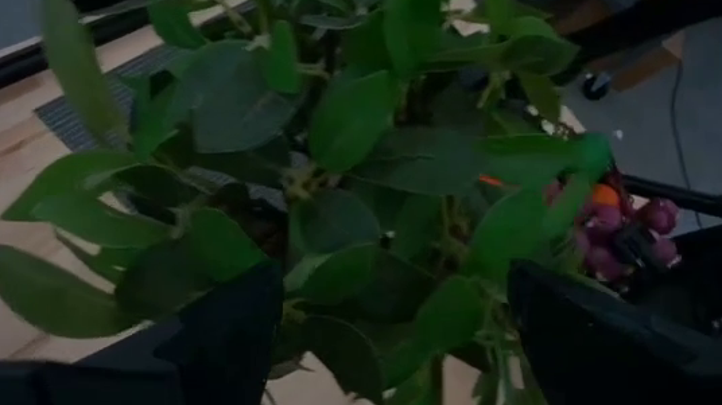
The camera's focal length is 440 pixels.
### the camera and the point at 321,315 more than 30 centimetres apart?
No

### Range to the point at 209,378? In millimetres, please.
Somewhere near 65 millimetres.

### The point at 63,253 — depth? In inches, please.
17.0 inches.

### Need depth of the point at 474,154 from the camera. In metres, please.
The depth is 0.138 metres.

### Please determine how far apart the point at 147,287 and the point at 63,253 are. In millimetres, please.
About 392 millimetres.

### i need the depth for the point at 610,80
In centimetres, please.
Somewhere near 239.9 centimetres.

